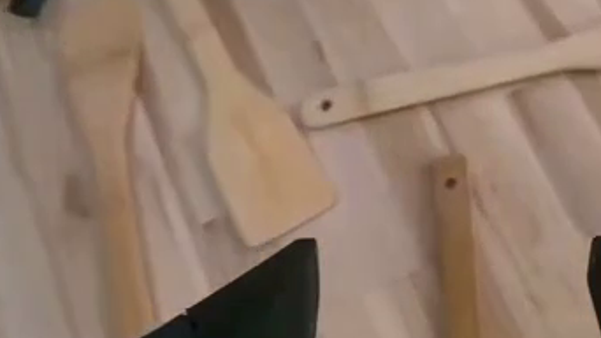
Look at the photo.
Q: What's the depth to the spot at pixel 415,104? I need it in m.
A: 0.367 m
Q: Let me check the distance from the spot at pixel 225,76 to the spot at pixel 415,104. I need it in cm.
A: 13.4 cm
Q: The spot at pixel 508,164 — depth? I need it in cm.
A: 34.2 cm
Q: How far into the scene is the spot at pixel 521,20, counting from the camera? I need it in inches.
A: 14.2 in
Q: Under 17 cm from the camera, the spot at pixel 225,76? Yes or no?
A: No
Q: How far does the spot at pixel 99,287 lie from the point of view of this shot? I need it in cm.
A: 40.3 cm
